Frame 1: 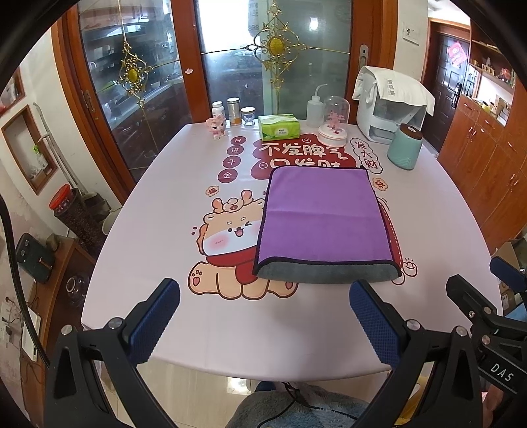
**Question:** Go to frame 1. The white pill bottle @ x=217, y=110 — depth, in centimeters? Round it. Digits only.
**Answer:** 72

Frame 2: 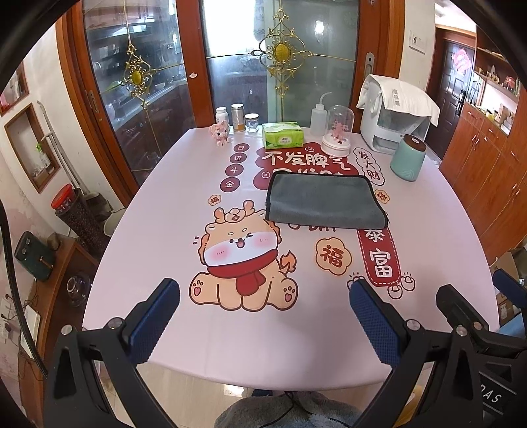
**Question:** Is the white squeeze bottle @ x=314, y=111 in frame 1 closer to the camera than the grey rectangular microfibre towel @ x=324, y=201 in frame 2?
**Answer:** No.

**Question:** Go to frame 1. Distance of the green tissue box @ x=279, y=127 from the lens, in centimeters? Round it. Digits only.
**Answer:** 63

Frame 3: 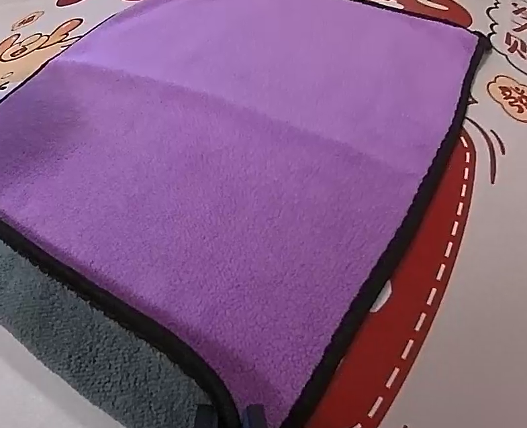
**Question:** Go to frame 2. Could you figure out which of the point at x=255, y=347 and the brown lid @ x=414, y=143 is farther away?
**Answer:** brown lid @ x=414, y=143

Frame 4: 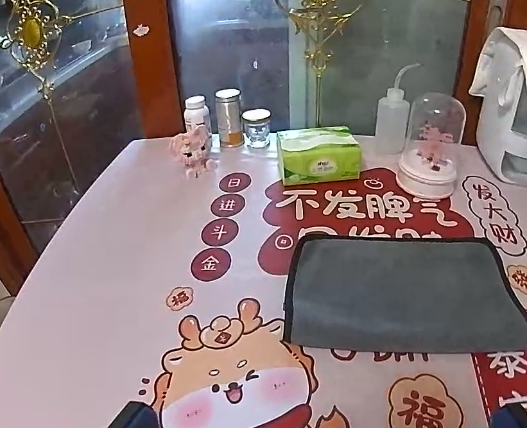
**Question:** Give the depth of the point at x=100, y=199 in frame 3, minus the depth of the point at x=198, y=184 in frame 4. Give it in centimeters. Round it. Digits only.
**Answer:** -51

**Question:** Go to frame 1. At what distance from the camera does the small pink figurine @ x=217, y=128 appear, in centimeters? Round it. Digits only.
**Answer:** 67

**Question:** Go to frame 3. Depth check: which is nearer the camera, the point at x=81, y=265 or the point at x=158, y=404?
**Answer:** point at x=158, y=404

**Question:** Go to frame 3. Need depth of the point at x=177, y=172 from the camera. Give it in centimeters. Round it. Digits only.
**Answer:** 20

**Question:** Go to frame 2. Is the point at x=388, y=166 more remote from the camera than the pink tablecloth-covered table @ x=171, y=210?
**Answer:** Yes.

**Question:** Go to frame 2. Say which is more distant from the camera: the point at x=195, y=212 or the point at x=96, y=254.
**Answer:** point at x=96, y=254

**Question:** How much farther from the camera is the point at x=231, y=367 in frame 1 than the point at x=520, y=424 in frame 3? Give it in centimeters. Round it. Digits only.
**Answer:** 14

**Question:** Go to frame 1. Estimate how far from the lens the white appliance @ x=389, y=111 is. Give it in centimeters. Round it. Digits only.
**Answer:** 56

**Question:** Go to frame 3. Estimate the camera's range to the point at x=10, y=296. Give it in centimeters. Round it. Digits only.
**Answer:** 16

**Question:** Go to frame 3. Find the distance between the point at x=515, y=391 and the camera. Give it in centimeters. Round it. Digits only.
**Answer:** 14

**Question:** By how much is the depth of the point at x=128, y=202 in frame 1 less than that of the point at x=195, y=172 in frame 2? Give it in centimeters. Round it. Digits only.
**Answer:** 9

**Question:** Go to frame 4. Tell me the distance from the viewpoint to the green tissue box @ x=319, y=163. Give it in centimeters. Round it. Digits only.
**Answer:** 65

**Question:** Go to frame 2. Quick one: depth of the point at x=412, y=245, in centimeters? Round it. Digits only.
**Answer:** 41

